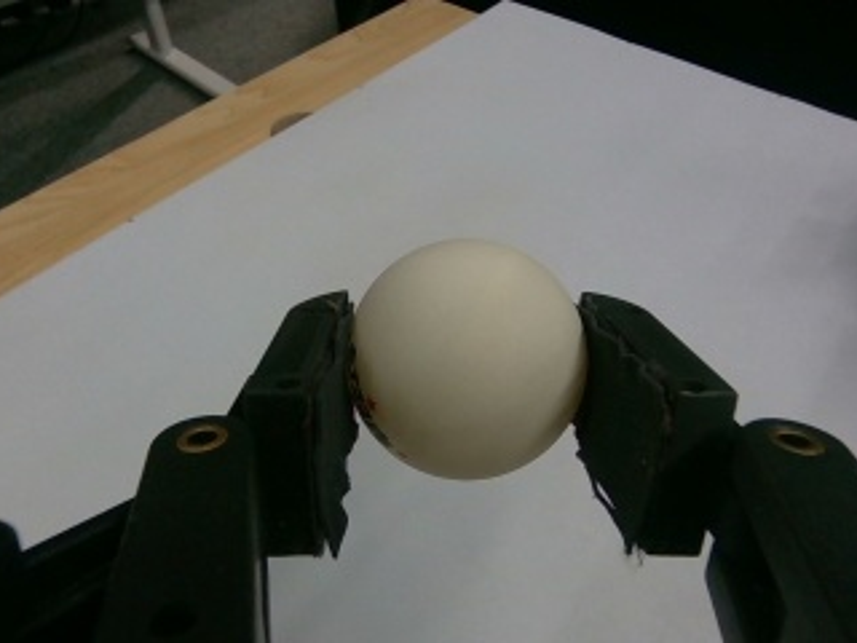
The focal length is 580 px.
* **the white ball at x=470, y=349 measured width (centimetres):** 3.8
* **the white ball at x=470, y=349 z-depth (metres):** 0.089
